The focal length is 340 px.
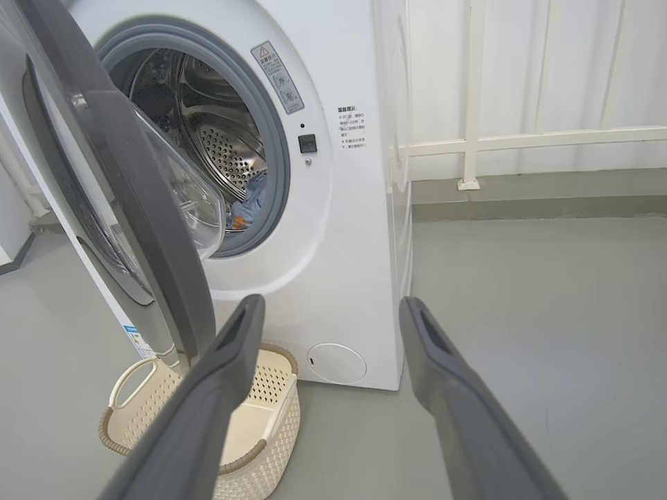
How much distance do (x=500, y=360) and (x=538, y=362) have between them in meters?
0.062

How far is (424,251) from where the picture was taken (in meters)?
1.019

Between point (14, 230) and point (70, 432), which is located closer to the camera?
point (70, 432)

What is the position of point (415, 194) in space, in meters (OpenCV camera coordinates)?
(0.265, -0.177, 1.102)

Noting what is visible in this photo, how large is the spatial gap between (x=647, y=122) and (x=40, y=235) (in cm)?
242.4

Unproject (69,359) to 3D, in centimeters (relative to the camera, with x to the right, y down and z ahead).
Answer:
(-66.5, 27.6, 81.3)

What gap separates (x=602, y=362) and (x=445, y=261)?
1.408ft

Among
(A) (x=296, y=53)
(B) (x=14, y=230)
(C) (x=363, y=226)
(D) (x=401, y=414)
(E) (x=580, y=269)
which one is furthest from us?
(B) (x=14, y=230)

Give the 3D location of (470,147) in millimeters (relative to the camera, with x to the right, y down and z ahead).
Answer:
(412, -307, 1028)

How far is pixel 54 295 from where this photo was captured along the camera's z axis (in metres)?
1.127

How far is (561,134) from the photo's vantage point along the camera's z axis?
104.0cm

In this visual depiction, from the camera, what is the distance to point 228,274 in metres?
0.556

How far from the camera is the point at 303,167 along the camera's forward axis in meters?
0.431

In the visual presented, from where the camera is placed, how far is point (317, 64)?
353mm

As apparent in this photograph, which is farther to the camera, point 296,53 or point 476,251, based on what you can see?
point 476,251

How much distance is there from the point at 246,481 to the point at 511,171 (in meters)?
1.190

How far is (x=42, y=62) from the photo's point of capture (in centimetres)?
16.8

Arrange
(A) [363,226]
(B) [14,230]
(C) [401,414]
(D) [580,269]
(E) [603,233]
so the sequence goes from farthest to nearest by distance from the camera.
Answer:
(B) [14,230] > (E) [603,233] > (D) [580,269] > (C) [401,414] > (A) [363,226]

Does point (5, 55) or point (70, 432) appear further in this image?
point (70, 432)

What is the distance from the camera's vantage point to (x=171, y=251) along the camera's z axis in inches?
8.90

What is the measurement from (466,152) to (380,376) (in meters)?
0.764

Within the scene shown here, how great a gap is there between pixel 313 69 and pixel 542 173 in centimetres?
110.2

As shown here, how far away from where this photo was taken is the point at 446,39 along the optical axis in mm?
938
